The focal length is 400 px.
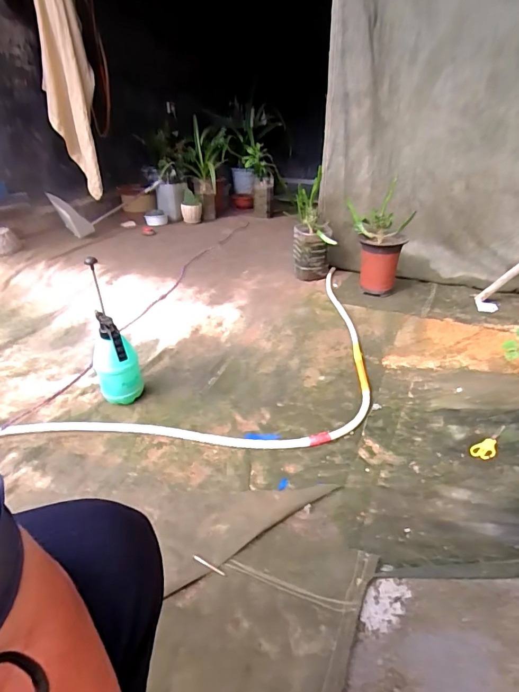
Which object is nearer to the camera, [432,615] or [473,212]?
[432,615]

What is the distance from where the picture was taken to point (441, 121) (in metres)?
1.350

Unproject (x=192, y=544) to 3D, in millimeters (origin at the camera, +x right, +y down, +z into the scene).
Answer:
(-138, 409, 816)

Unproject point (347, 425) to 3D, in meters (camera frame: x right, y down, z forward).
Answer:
(0.236, 0.214, 1.062)

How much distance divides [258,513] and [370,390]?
1.704 ft

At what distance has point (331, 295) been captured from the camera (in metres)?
1.536

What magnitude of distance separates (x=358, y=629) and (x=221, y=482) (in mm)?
424

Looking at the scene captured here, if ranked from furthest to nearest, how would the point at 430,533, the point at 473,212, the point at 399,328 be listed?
the point at 473,212 > the point at 399,328 > the point at 430,533

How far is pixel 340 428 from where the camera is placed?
105.3 centimetres

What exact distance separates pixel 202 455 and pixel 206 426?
0.418ft

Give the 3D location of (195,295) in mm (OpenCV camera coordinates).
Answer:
(-272, -214, 1676)

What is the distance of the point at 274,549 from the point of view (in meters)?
0.796

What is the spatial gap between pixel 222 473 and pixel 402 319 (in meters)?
0.824

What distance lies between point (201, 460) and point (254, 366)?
424mm

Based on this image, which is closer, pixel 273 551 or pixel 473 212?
pixel 273 551

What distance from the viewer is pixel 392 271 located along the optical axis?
1.441 m

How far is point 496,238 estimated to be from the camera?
4.939 feet

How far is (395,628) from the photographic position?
634 mm

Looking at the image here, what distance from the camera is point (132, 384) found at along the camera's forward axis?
1206 mm

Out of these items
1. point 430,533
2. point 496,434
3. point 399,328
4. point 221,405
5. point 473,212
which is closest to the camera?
point 430,533

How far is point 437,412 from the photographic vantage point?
1064mm

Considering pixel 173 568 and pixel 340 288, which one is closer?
pixel 173 568

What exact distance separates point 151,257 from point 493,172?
1.587m
